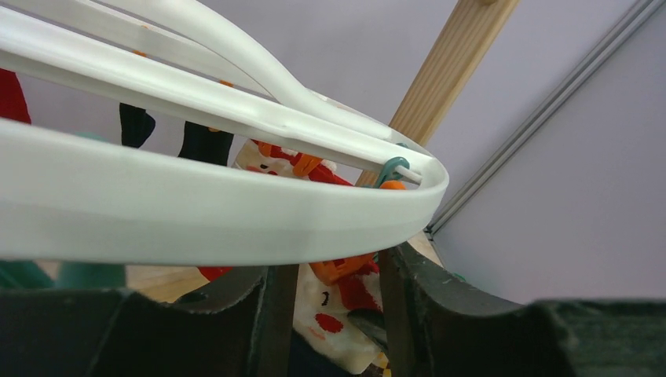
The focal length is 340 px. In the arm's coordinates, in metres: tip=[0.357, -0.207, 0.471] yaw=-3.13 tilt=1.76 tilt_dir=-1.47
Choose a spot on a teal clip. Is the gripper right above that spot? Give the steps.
Teal clip: pixel (389, 174)
Where the gripper would land: (319, 260)
Error right in the picture ≈ 0.015 m
Error up in the picture ≈ 0.023 m
Picture right, in the arm's axes = (cos(yaw), sin(yaw)) = (cos(-3.13), sin(-3.13)) = (-1.000, -0.012)
Picture up, in the arm's axes = (-sin(yaw), cos(yaw)) = (0.012, -1.000)
Move = error right × picture right + error up × picture up = 0.015 × (-1.000, -0.012) + 0.023 × (0.012, -1.000) = (-0.015, -0.023) m
Goal = tip + move = (0.357, -0.207) + (-0.015, -0.023) = (0.342, -0.230) m
Length of the move = √((-0.015)² + (-0.023)²) = 0.027 m
Lined up (within 0.02 m)? 0.027 ≥ 0.02, so no
